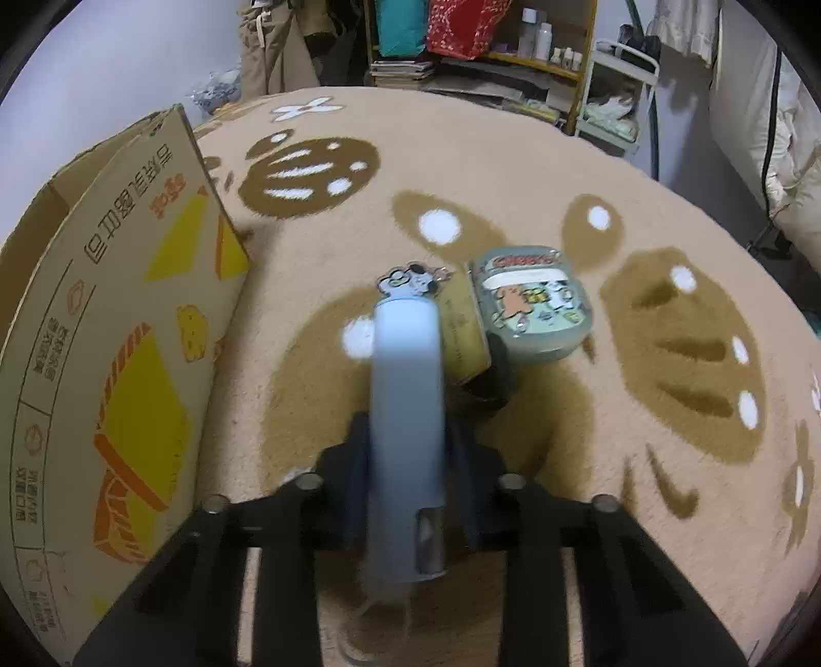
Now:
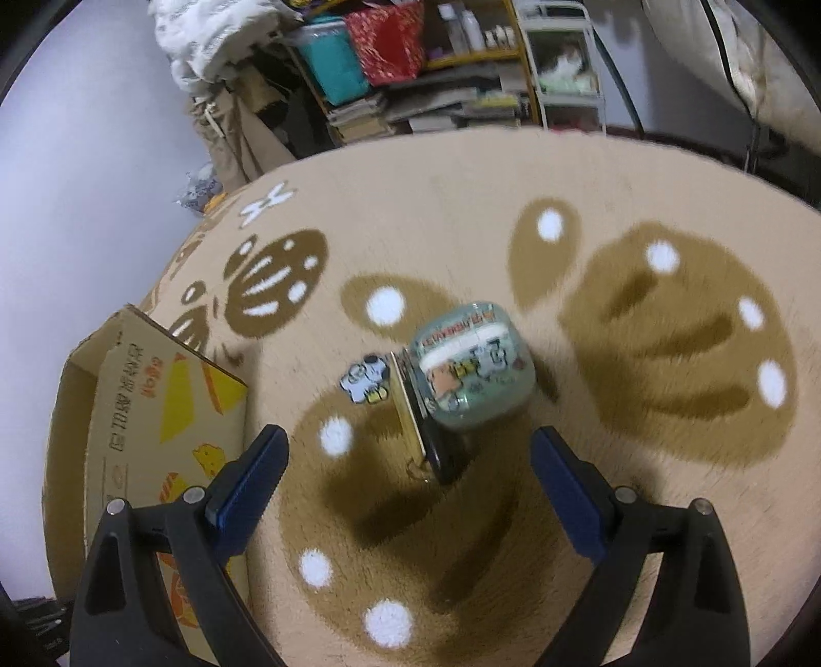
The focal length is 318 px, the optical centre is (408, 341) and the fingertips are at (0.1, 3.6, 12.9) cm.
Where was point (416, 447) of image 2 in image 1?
[476, 360]
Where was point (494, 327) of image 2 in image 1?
[560, 272]
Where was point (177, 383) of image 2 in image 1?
[189, 219]
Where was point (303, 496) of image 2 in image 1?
[303, 399]
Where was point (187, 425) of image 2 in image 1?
[182, 272]
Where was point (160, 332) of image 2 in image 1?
[195, 153]
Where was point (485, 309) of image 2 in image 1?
[554, 255]
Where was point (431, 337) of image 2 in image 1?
[502, 260]
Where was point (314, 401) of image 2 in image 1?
[342, 295]
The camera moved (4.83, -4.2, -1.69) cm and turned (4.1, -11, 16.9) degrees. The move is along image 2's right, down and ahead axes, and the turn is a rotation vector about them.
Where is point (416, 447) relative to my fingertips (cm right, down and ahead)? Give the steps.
Same point in image 1: (476, 360)
Lens distortion: small
Corrected for the turn = (476, 360) rotated by (-4.1, 11, -16.9) degrees = (549, 353)
Shift in x = 549 - 416 = 133 px
Pixels from centre = 549 - 408 = 141 px
Depth = (focal length * move right - pixels from centre * move ahead) / shift = (318 * 4.83 - 141 * (-1.69)) / 133 = (1535.94 - (-238.29)) / 133 = 1774.23 / 133 = 13.3 cm
Right of the camera: about 0.3 cm
Down from the camera: about 4.7 cm
Offset = (right, down, depth) - fingertips = (0.3, 4.7, 13.3) - (0.1, 3.6, 12.9) = (0.2, 1.1, 0.4) cm
Would closing now pinch that exact spot? maybe
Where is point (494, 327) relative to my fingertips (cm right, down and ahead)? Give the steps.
Same point in image 1: (560, 272)
Lens distortion: too large to triangulate
Estimated depth: about 14.3 cm
Right of the camera: about 4.0 cm
Down from the camera: about -0.7 cm
Offset = (right, down, depth) - fingertips = (4.0, -0.7, 14.3) - (0.1, 3.6, 12.9) = (3.9, -4.3, 1.4) cm
Would closing now pinch that exact spot? no
